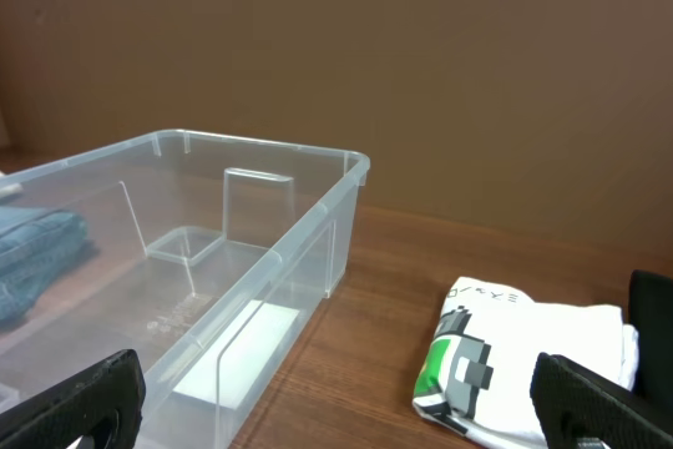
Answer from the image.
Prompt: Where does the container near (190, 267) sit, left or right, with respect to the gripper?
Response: left

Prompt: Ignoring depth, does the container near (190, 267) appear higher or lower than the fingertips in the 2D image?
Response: In the 2D image, the container near (190, 267) appears higher than the fingertips.

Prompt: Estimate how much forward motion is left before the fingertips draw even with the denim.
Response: 24.1 cm ahead.

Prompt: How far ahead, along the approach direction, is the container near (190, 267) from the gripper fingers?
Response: 32.8 cm from the fingertips.

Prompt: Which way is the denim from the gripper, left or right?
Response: Looks like left.

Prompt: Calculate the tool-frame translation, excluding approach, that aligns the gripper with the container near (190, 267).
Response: Move the gripper 18.4 cm left and 16.8 cm down.

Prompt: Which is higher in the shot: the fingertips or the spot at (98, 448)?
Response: The fingertips are higher in the shot.

